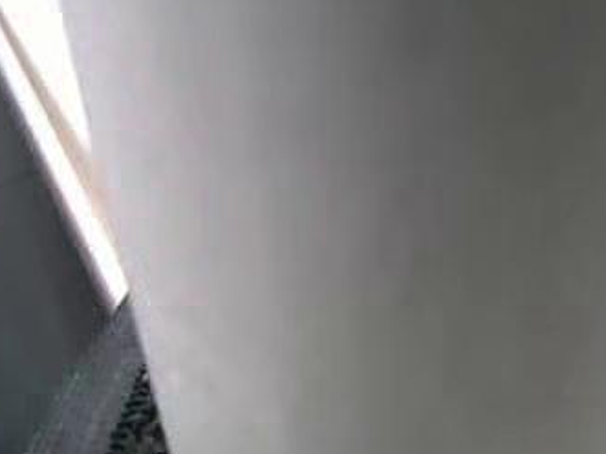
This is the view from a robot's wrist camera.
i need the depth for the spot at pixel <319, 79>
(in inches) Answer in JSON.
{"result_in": 1.6}
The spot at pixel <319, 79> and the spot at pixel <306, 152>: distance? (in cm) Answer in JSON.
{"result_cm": 0.5}
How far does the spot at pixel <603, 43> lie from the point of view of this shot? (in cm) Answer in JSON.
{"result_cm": 3.7}
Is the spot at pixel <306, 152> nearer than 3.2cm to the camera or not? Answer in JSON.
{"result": false}
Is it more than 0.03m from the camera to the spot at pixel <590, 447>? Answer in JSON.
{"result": true}
